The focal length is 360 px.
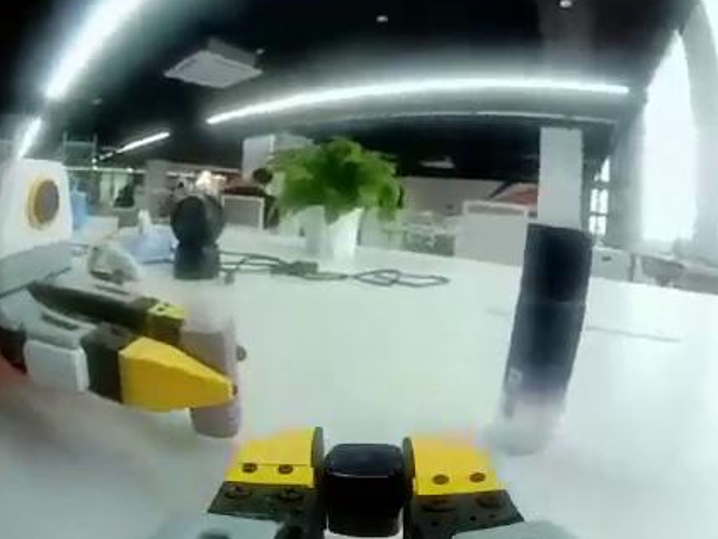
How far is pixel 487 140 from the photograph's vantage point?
4.569m

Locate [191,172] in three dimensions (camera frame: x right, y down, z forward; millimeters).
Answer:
(-2386, -1354, 4580)

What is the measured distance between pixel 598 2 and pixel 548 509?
3.085m

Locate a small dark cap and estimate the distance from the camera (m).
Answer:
[364, 488], 0.084 m

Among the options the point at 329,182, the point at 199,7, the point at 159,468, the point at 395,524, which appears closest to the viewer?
the point at 395,524

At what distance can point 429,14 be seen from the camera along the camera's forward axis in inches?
94.25

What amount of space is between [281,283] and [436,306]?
246 millimetres

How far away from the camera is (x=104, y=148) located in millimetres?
4294

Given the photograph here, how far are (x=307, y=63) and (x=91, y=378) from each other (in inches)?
159.47

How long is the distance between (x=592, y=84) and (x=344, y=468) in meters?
4.179

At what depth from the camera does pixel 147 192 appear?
4.472 meters

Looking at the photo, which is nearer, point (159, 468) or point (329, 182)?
point (159, 468)

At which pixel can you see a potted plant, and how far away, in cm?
(336, 191), 83.4 cm

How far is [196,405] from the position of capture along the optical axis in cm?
12.2

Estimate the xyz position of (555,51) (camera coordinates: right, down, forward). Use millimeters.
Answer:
(1808, -2030, 2530)

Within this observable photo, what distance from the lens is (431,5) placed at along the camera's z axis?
2.258m

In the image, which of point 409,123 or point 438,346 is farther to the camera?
point 409,123

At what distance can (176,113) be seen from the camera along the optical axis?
4.472 metres

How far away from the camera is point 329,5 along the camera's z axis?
2.375m
